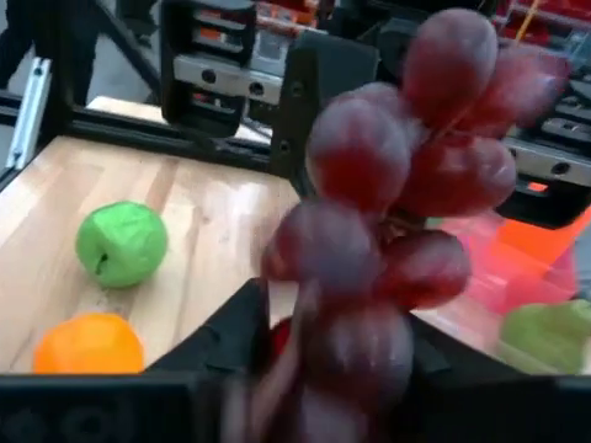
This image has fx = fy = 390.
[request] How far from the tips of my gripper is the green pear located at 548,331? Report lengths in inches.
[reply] 15in.
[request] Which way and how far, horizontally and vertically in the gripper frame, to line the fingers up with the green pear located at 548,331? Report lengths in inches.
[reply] 10in to the right; 7in down.
